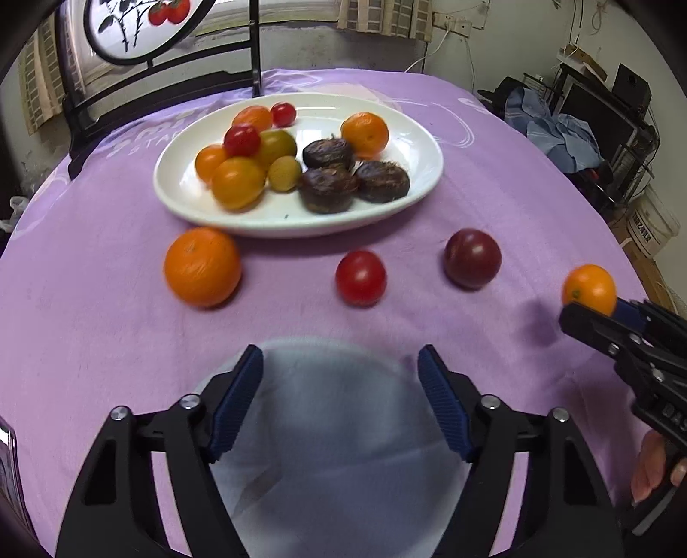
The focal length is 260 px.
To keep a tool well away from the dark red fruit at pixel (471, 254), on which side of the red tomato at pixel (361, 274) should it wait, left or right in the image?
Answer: Left.
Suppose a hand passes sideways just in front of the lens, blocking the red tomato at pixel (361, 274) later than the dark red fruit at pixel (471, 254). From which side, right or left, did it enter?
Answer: Right.
